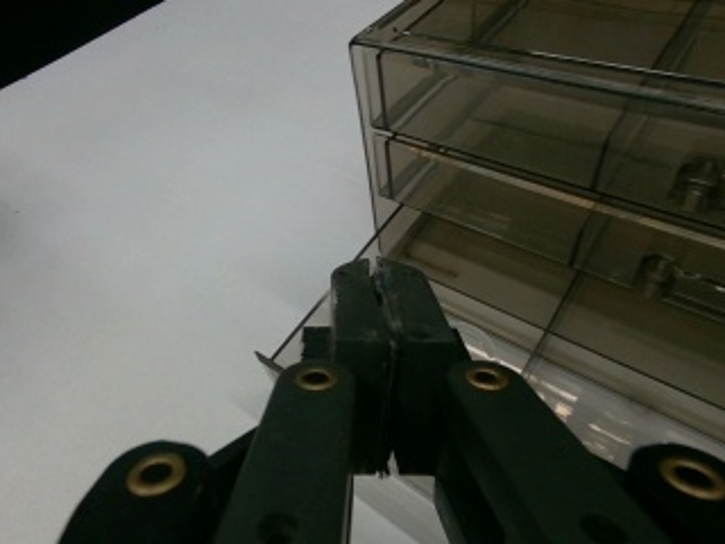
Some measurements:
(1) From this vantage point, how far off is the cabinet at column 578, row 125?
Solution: Approximately 5.3 inches.
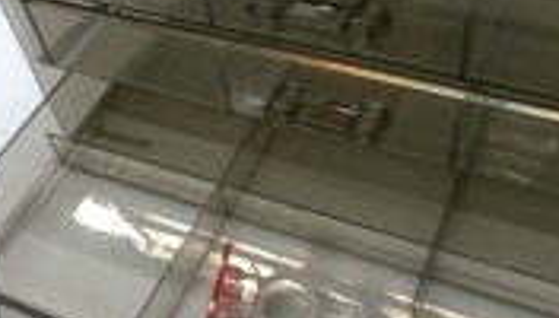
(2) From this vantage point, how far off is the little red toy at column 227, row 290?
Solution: Approximately 8.6 inches.
